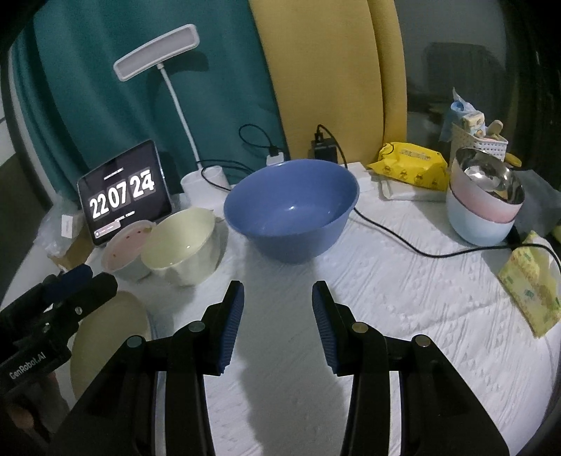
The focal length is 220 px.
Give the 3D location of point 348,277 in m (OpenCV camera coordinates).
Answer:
(0.084, 0.058, 0.244)

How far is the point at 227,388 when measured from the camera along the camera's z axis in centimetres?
17.2

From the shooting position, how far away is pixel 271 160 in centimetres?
34.0

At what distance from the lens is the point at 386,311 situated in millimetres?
199

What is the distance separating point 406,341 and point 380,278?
0.578 ft

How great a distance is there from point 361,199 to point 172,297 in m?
0.336

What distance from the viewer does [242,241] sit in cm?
33.4

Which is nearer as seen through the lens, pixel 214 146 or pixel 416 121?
pixel 214 146

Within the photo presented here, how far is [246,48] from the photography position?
0.920 ft

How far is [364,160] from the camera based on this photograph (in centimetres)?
38.4

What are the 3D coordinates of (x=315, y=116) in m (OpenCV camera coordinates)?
(0.064, -0.192, 0.333)

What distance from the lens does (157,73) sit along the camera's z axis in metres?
0.270

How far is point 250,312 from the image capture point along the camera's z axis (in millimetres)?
238

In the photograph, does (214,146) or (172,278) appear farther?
(214,146)

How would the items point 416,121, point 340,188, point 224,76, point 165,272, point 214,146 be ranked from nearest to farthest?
point 165,272 → point 340,188 → point 224,76 → point 214,146 → point 416,121

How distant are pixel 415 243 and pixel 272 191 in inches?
8.65

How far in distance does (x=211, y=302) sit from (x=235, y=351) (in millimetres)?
77
